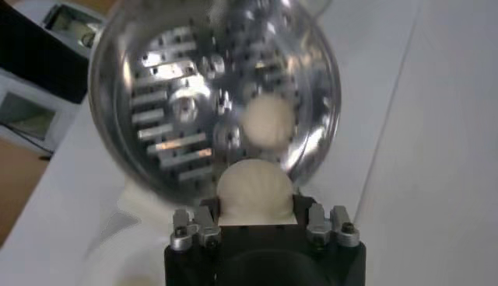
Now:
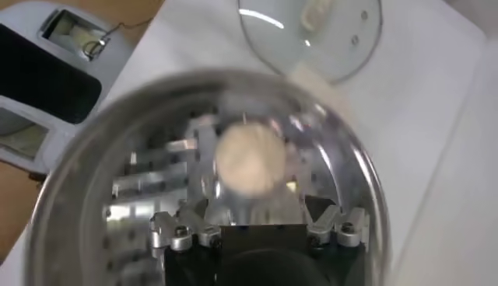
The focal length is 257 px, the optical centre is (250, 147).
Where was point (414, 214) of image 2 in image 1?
[380, 130]
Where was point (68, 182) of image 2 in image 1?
[108, 52]
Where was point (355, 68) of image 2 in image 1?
[319, 13]
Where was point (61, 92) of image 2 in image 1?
[66, 73]
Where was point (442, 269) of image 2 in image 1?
[408, 174]
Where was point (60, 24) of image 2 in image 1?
[59, 19]
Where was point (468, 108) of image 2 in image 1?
[416, 43]
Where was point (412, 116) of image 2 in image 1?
[371, 51]
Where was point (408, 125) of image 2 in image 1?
[368, 58]
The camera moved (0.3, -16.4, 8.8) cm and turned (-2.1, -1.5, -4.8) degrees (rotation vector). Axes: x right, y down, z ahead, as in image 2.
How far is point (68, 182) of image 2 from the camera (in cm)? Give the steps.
In image 1: (108, 52)
Lens distortion: small
With the camera's turn undone = (108, 52) rotated by (2.1, 1.5, 4.8) degrees = (123, 31)
Parallax in y = 31 − 182 = -151 px
Pixels from centre = 31 − 147 = -116 px
Depth = (focal length × move down − pixels from centre × move ahead) ÷ parallax = (257 × (-16.4) − (-116) × 8.8) ÷ (-151) = (-4214.8 − (-1020.8)) ÷ (-151) = -3194 ÷ (-151) = 21.2 cm
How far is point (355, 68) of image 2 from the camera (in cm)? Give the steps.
In image 1: (319, 13)
Lens distortion: small
With the camera's turn undone = (319, 13) rotated by (2.1, 1.5, 4.8) degrees = (339, 6)
Parallax in y = 6 − 68 = -62 px
Pixels from centre = 6 − 147 = -141 px
Depth = (focal length × move down − pixels from centre × move ahead) ÷ parallax = (257 × (-16.4) − (-141) × 8.8) ÷ (-62) = (-4214.8 − (-1240.8)) ÷ (-62) = -2974 ÷ (-62) = 48.0 cm
